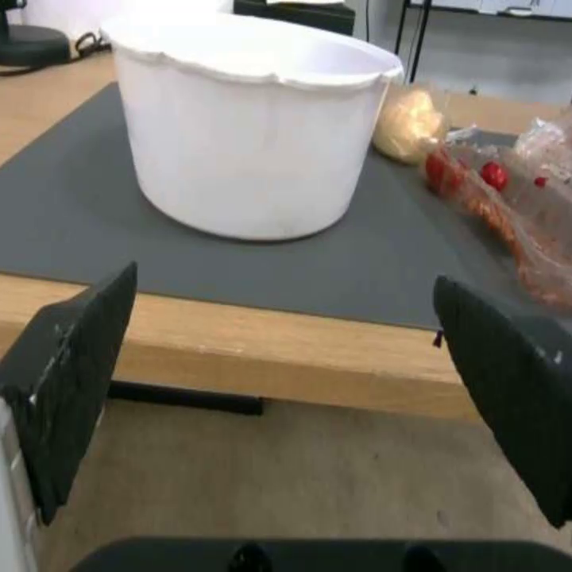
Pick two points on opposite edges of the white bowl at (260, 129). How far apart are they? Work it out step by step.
Real size ≈ 17.3 cm
Endpoints: (125, 109), (367, 146)
Size in the image = √((367 - 125)² + (146 - 109)²) = 245 px
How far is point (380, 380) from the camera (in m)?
0.213
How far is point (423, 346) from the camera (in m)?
0.226
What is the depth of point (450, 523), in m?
1.023
